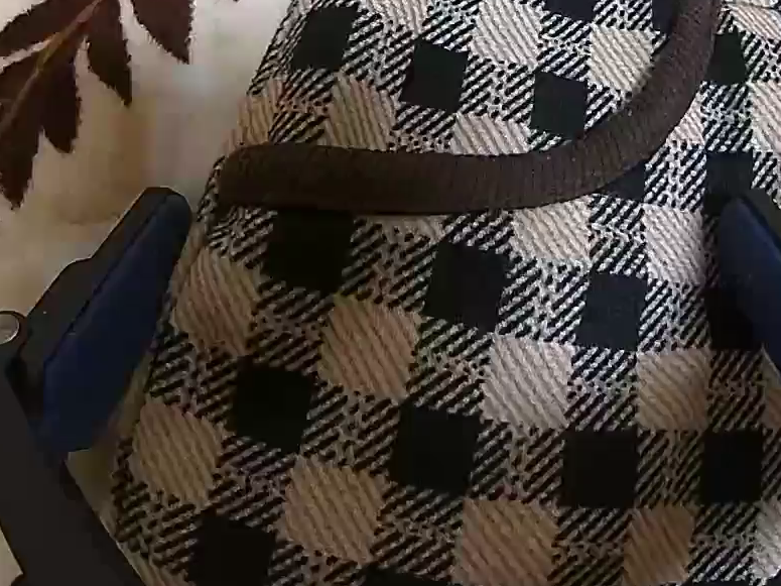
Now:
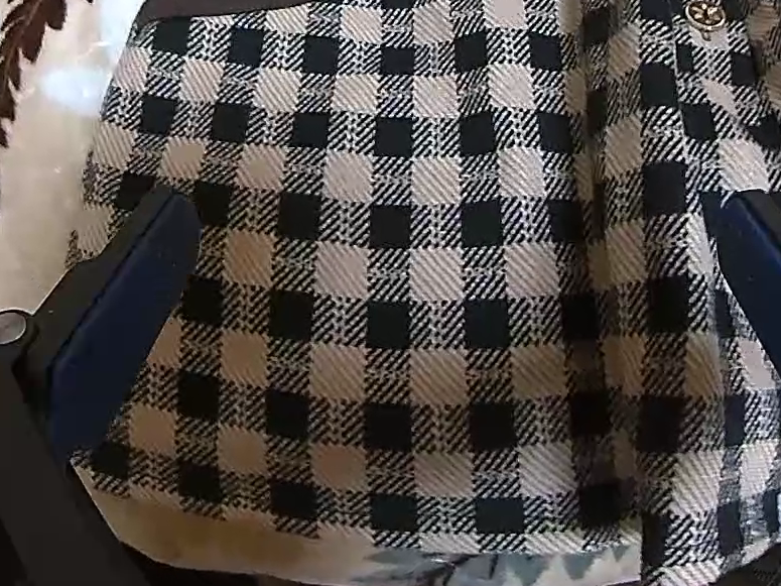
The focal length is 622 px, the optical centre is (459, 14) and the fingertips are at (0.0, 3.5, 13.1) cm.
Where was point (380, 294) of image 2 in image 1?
out of view
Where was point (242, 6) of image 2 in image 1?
[458, 197]
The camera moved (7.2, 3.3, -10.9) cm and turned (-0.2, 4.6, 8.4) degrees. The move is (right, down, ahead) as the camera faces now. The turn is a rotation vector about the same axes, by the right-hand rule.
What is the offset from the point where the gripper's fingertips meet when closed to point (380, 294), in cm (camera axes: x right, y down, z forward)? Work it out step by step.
Match in image 1: out of view, so can't triangulate
Depth ≈ 15.9 cm
Right of the camera ≈ -2.2 cm
Down from the camera ≈ 7.7 cm
Offset = (right, down, depth) - fingertips = (-2.2, 7.7, 15.9) - (0.0, 3.5, 13.1) = (-2.2, 4.2, 2.8) cm
If I closed now, would that point be between the fingertips? no
